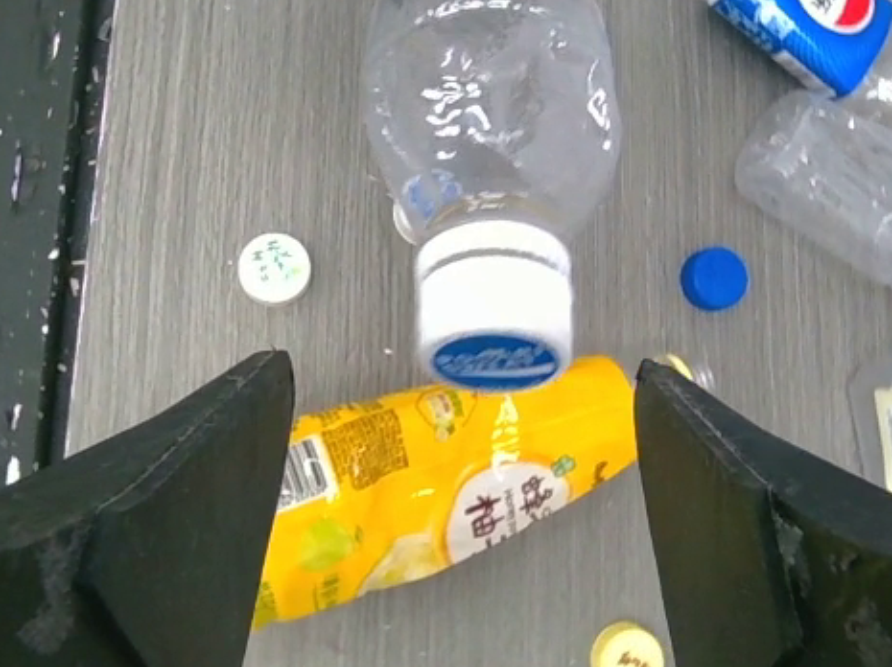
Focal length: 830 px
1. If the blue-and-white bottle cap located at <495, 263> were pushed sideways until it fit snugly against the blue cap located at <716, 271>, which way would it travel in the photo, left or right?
right
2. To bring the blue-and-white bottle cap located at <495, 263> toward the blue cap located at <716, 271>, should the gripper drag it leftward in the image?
no
